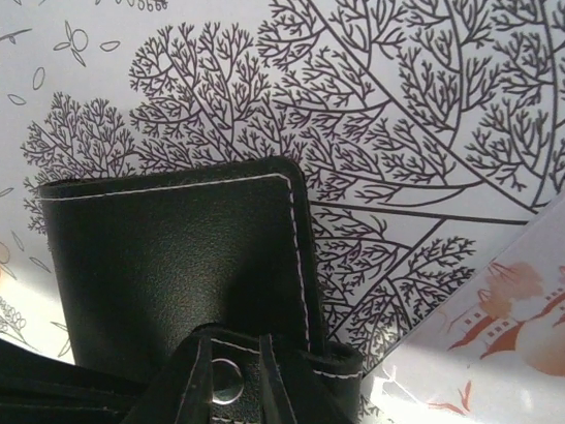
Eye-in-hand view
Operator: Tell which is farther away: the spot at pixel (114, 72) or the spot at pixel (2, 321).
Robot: The spot at pixel (2, 321).
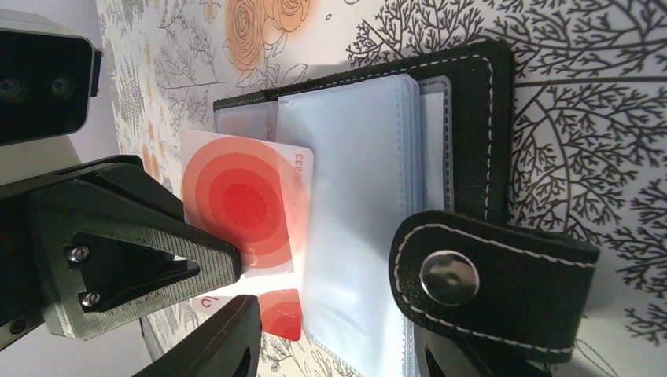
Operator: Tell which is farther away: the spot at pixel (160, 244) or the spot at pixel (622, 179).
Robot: The spot at pixel (160, 244).
